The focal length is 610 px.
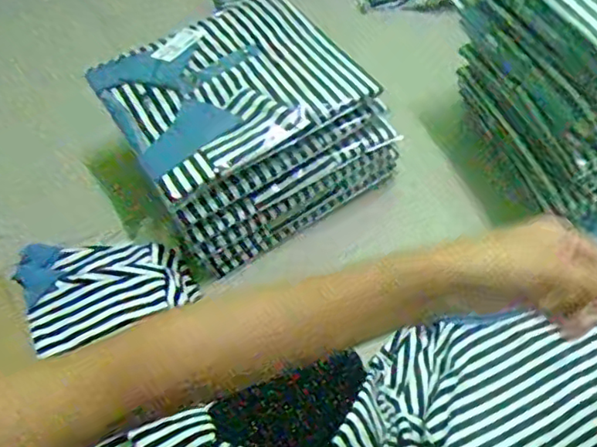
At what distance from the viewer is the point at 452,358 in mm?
606

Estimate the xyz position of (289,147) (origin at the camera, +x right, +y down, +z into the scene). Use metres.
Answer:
(-0.009, -0.086, 0.686)

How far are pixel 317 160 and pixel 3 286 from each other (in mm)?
367

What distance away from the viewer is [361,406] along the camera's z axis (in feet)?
1.831

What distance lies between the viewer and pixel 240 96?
697mm

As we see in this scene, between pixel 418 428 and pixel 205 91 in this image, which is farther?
pixel 205 91

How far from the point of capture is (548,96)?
0.637 m

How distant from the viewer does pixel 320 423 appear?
534mm

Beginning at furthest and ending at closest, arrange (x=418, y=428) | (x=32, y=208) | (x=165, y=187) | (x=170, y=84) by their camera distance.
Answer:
(x=32, y=208) → (x=170, y=84) → (x=165, y=187) → (x=418, y=428)

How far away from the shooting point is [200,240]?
702 millimetres

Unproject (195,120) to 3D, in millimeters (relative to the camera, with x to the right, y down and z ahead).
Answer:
(-113, -115, 696)

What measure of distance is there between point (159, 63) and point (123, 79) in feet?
0.151

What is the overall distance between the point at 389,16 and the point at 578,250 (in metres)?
0.760

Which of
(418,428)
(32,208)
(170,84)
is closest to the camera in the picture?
(418,428)

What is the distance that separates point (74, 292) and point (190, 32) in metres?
0.343

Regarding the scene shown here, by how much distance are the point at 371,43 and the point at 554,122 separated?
47.4 cm

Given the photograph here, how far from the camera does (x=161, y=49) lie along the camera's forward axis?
76.8 centimetres

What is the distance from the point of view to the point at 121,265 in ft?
2.295

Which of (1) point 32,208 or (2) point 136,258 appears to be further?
(1) point 32,208

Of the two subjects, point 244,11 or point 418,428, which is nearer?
point 418,428

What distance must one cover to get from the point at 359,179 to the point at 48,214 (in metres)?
0.470

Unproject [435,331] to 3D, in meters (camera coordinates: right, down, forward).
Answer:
(0.147, 0.116, 0.640)

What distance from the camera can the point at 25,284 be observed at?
0.686m
